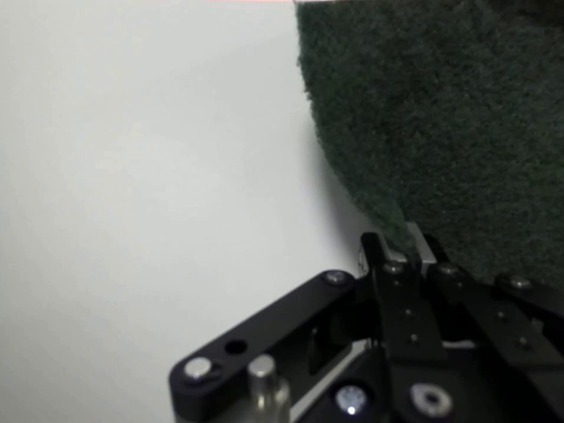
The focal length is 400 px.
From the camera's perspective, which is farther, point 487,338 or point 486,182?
point 486,182

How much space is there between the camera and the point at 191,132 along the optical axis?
16.0 cm

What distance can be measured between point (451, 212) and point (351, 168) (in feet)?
0.147

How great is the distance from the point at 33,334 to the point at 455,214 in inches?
7.62

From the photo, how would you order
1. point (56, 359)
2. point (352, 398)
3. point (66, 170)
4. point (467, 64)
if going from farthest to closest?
point (56, 359) → point (66, 170) → point (467, 64) → point (352, 398)

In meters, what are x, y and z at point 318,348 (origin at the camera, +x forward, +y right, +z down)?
(0.109, 0.010, 0.037)

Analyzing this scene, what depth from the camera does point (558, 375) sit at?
72mm

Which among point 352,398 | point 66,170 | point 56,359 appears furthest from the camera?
point 56,359

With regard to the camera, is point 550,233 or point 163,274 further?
point 163,274

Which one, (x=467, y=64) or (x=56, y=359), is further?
(x=56, y=359)

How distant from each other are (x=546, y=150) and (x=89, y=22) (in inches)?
6.83

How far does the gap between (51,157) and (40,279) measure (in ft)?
0.185

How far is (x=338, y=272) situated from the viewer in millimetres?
126

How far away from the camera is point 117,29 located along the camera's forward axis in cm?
15.0

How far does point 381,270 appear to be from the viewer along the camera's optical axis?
0.123m

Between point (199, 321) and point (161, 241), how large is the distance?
42 mm

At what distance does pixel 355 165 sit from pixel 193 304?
9.6 cm

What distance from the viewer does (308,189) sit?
16.5 centimetres

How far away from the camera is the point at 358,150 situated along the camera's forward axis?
0.148 meters

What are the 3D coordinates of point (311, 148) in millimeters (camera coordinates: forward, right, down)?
(160, 12, -25)

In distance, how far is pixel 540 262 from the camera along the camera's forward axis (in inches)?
6.01

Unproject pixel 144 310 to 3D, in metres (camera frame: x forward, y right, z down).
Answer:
(0.185, -0.062, 0.045)

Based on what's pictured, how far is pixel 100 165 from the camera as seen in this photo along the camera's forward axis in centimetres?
16.6
